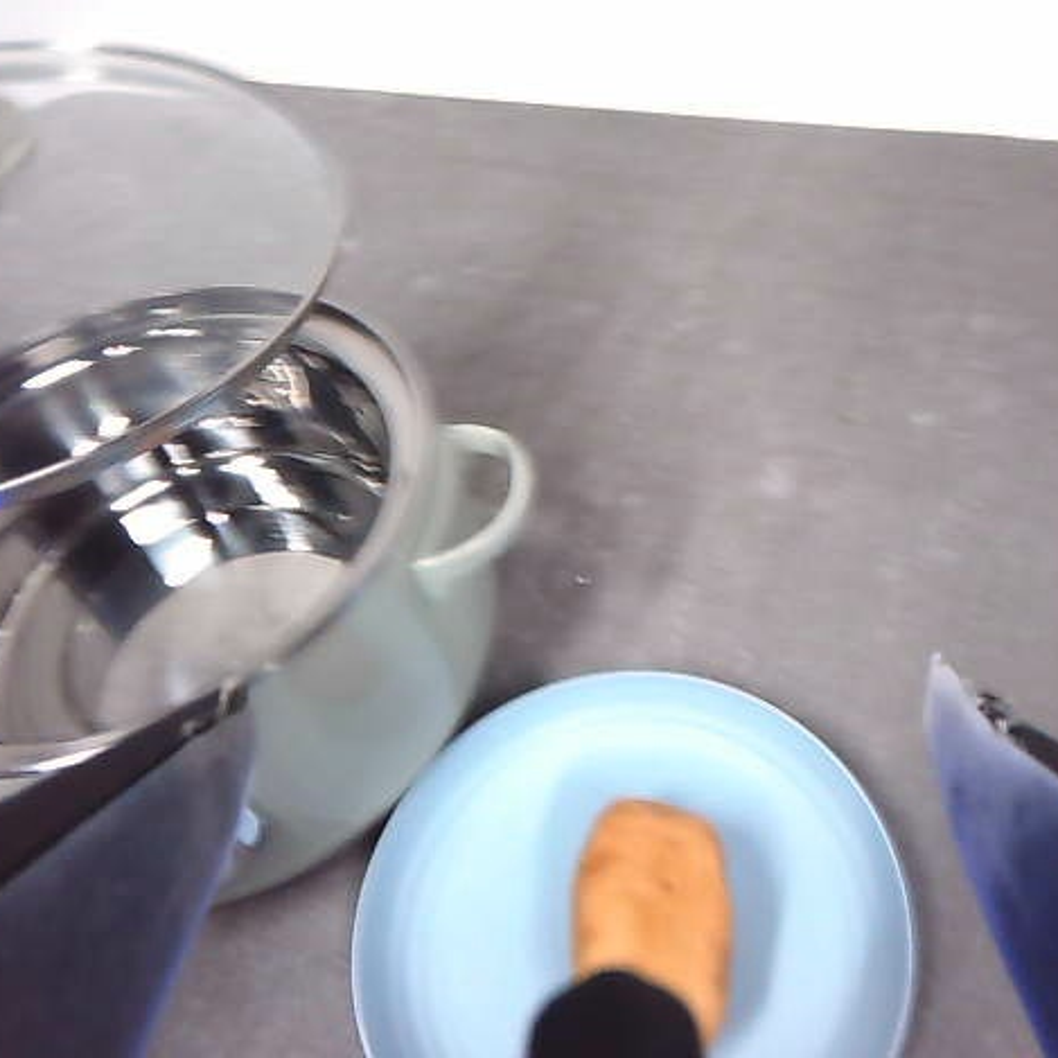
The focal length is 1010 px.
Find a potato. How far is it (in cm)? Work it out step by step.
Pixel: (653, 901)
Edge pixels: (573, 915), (730, 926)
Span in the image = sqrt((730 - 573)^2 + (926 - 915)^2) = 157 px
Actual span ≈ 5.3 cm
Depth = focal length * actual span / span in the image = 1010 * 5.3 / 157 = 34.1 cm
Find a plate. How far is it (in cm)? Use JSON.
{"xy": [761, 813], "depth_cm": 40.6}
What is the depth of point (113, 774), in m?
0.098
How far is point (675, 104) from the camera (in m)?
0.765
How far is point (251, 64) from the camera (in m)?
0.871
